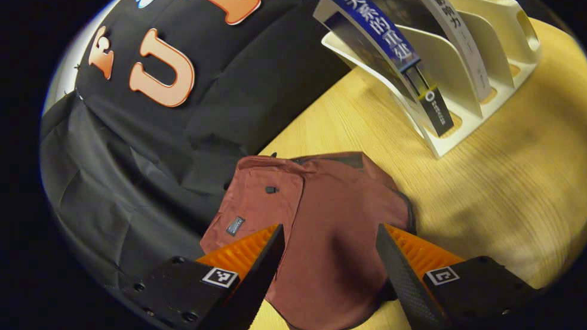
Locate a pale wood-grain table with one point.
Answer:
(516, 185)

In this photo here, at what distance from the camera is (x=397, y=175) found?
0.774 feet

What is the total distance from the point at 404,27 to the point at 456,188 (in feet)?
0.781

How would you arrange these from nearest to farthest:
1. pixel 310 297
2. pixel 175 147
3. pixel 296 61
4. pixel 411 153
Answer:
1. pixel 310 297
2. pixel 411 153
3. pixel 296 61
4. pixel 175 147

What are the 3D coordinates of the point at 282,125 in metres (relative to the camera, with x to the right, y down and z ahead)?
(-0.047, -0.177, 0.736)

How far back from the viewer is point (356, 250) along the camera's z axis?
0.174 metres

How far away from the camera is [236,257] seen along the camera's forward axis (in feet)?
0.329

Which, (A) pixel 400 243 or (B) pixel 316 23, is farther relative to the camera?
(B) pixel 316 23

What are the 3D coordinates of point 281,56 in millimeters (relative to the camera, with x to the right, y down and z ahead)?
(-51, -380, 506)

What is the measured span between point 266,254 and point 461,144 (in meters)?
0.256

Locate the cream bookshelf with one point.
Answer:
(495, 42)

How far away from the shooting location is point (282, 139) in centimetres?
69.9

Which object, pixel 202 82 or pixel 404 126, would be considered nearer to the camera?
pixel 404 126

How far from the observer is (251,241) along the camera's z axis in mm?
122

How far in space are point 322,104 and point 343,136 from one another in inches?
10.01

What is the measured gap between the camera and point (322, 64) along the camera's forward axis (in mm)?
549

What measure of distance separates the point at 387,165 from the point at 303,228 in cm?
16.1

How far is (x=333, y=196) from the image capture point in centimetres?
23.4

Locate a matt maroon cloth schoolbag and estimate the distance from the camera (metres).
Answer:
[325,233], 0.213 metres

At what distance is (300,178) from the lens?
0.294 meters
